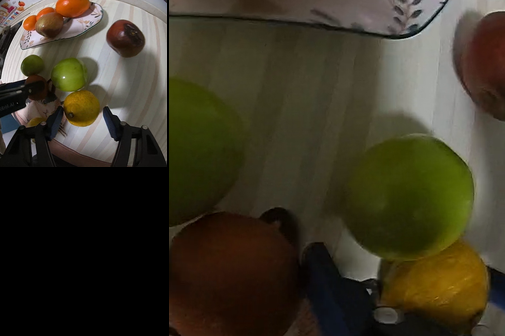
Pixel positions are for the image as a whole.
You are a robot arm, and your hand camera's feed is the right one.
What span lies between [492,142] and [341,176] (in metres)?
0.127

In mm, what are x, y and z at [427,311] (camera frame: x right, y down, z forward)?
(45, 64, 144)

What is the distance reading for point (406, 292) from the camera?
15.4 cm

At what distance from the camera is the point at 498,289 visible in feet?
0.570

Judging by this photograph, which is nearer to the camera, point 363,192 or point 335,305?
point 335,305

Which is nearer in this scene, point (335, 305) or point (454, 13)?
point (335, 305)

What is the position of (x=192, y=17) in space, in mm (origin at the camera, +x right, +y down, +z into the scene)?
(-50, -56, 110)

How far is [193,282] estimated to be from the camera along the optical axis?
3.86 inches

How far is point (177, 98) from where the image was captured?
0.097 m

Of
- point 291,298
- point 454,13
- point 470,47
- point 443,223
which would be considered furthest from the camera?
point 454,13

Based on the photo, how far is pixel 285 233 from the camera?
158 millimetres

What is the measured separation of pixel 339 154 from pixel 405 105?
5.1cm

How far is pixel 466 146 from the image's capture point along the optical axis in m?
0.214

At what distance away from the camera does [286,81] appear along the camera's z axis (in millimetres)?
157

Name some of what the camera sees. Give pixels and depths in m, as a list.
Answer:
- brown-red fruit (231, 283): 0.100 m

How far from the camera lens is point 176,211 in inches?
3.82

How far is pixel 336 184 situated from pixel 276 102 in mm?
49

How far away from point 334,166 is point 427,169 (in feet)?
0.167
